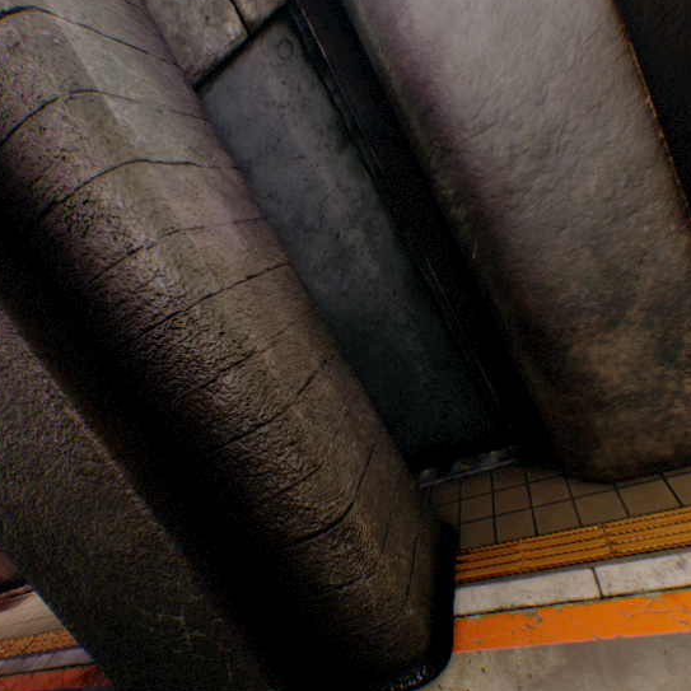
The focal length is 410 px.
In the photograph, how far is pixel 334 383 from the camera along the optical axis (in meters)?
3.11

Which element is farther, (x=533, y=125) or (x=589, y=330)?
(x=589, y=330)

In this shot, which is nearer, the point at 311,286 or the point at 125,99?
the point at 125,99

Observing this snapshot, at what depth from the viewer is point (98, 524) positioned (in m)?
2.46

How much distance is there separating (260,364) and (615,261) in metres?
2.54

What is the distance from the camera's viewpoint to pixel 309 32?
364cm

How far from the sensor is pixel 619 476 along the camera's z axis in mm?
3369

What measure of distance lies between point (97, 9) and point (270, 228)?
1.59 meters

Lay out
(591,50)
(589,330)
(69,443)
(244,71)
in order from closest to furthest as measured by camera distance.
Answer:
1. (69,443)
2. (591,50)
3. (589,330)
4. (244,71)

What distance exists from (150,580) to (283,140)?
385 cm

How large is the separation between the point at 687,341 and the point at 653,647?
1972 millimetres

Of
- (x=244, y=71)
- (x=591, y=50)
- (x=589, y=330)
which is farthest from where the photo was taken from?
(x=244, y=71)

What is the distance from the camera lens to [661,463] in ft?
10.6

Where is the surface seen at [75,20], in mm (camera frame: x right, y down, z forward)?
(-1469, -1765, 2249)

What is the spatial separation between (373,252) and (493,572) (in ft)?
10.00

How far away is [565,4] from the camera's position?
97.2 inches

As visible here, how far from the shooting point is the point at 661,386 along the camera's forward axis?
3043 millimetres

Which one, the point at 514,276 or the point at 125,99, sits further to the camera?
the point at 514,276

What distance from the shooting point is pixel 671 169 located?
2.59m

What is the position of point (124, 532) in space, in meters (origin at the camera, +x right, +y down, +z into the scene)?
(-1.31, 1.11, 2.41)

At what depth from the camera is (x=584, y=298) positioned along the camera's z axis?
118 inches

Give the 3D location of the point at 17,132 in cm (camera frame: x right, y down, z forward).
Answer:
(-169, -109, 212)

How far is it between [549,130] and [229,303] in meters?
2.36
